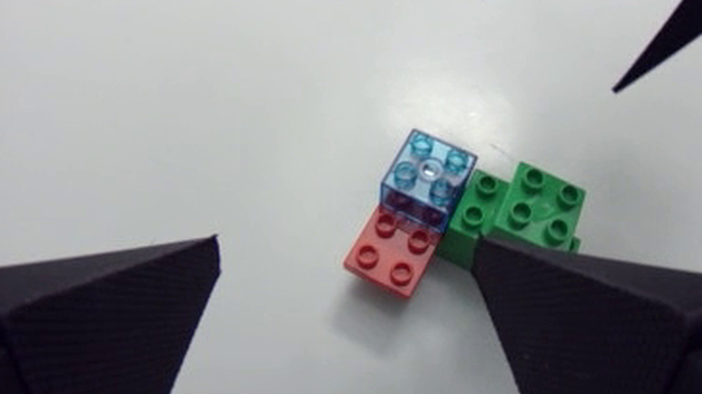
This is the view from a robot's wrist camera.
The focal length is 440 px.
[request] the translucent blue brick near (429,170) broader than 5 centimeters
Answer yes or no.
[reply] no
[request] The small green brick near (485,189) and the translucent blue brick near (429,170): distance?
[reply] 2.6 centimeters
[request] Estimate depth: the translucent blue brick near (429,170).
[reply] 17.8 centimeters
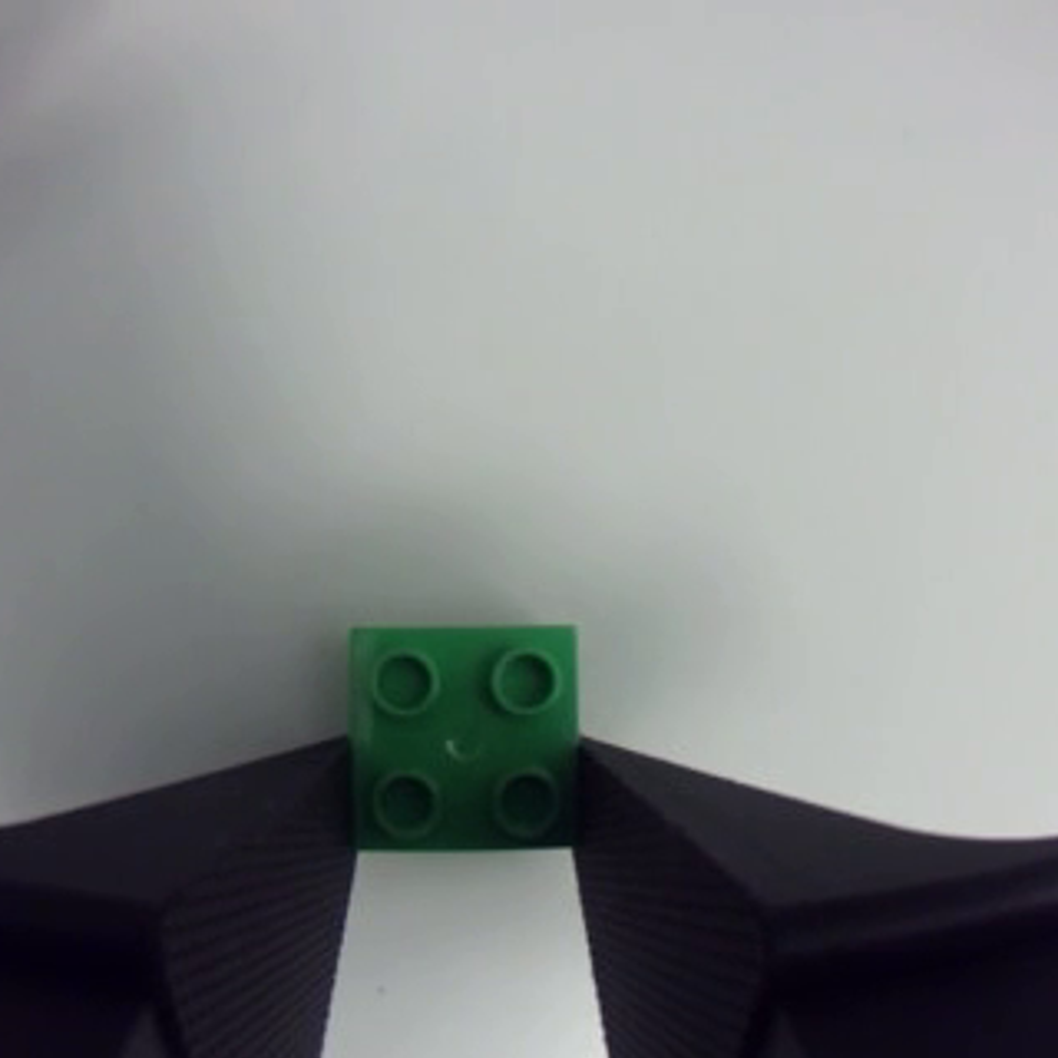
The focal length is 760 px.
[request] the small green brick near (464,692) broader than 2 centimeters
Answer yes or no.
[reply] yes
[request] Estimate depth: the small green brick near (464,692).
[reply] 10.6 centimeters
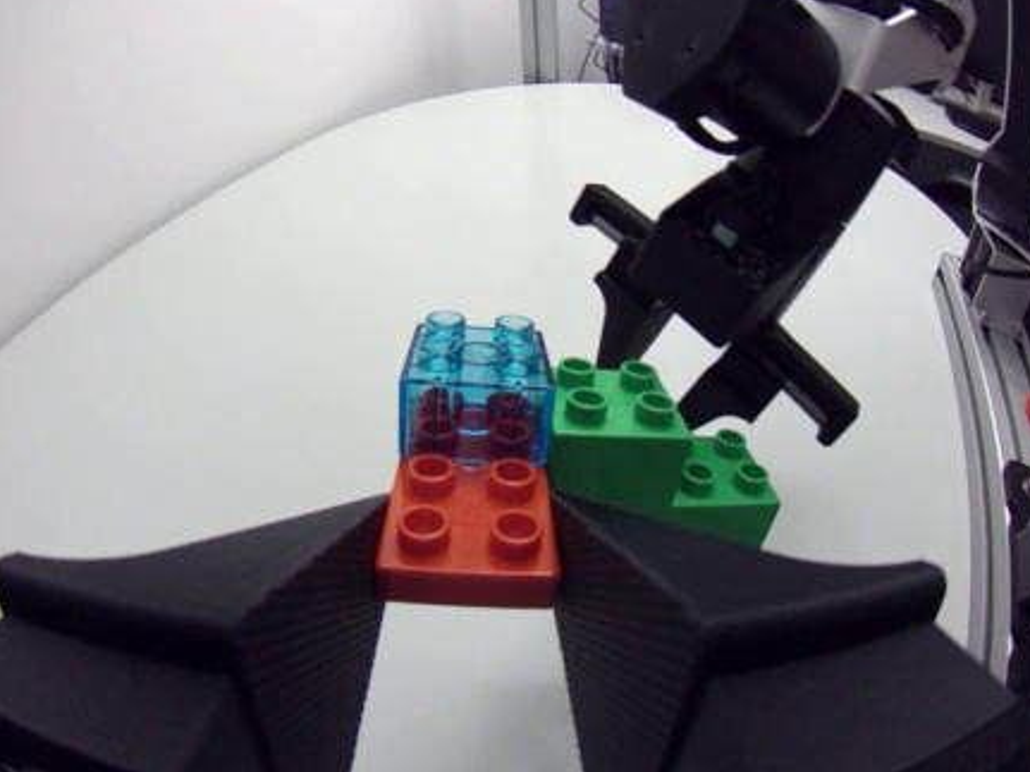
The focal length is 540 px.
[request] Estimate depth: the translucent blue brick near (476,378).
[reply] 11.1 centimeters
